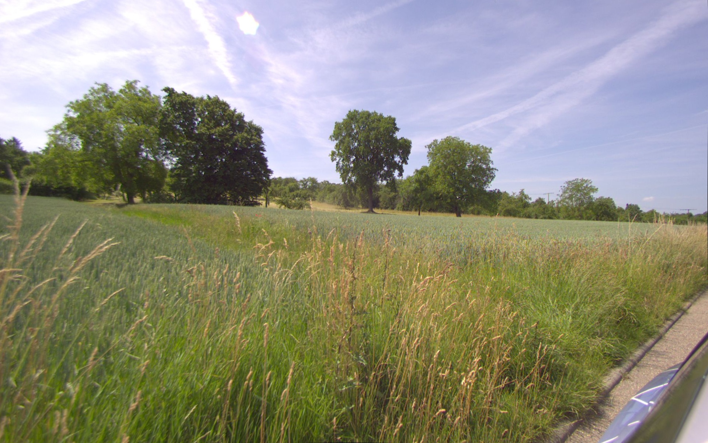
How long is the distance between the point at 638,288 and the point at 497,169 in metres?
67.3

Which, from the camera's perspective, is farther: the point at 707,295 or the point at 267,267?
the point at 707,295

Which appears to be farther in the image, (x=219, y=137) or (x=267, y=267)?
(x=219, y=137)

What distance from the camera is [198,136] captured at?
38.9 m

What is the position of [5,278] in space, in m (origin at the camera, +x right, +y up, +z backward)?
(-2.72, -0.47, -2.90)

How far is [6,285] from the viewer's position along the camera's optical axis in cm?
268

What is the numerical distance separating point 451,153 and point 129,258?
66.5 m

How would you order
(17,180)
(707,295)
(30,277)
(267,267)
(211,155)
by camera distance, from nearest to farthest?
(30,277) < (267,267) < (707,295) < (211,155) < (17,180)

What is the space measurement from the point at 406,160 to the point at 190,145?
131 feet

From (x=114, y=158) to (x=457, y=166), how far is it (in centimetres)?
5219

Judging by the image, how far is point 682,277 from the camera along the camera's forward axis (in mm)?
7450

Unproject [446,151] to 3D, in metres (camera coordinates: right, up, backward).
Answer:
(17.66, 11.49, -66.50)

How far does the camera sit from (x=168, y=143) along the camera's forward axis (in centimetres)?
4054

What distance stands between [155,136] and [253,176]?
10598 mm

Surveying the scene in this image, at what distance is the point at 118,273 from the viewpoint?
3.35m

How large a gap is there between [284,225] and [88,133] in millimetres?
37153

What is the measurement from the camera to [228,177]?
41.0m

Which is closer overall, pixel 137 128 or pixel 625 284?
pixel 625 284

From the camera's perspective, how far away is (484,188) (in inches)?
2792

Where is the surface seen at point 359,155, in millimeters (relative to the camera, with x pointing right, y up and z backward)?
(2048, 12086, -74868)

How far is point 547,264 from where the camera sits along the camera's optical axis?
5.77 meters

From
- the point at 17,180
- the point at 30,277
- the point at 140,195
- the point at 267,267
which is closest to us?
the point at 30,277

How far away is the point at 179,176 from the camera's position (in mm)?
42183
